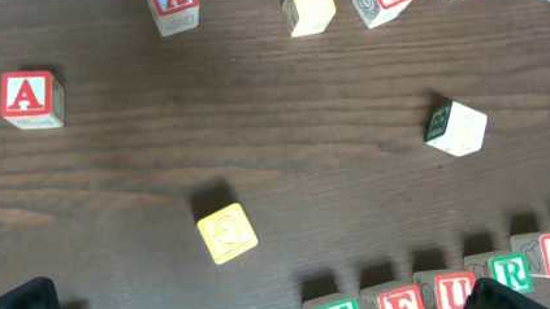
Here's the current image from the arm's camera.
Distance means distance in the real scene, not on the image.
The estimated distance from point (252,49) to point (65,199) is 17.5 cm.
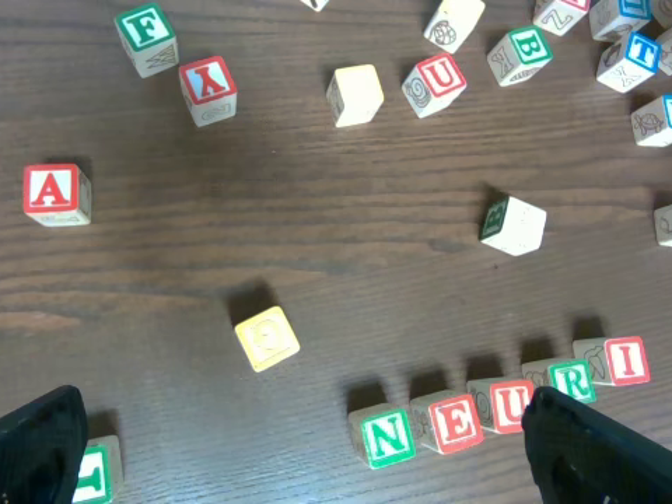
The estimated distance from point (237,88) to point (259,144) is 4.6 cm.
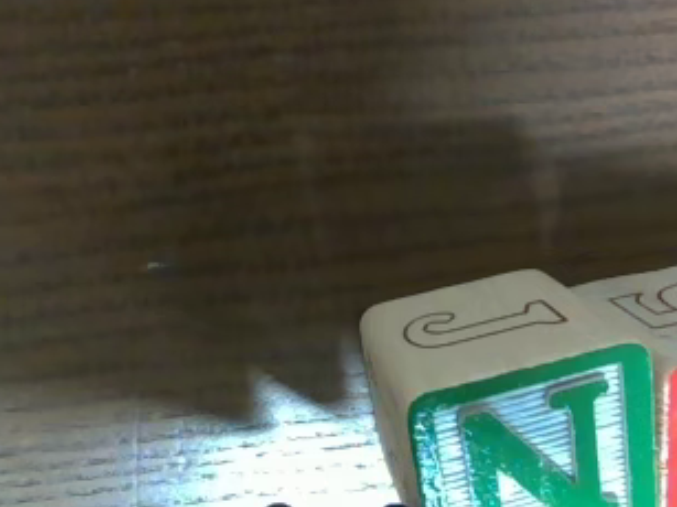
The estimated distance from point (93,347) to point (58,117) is 3.2 cm.
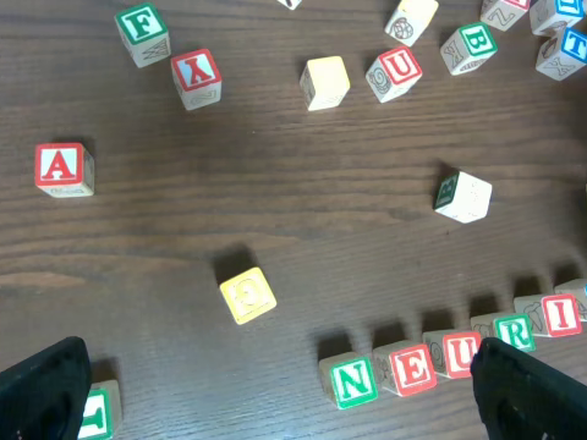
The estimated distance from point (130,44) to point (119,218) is 13.0 cm.
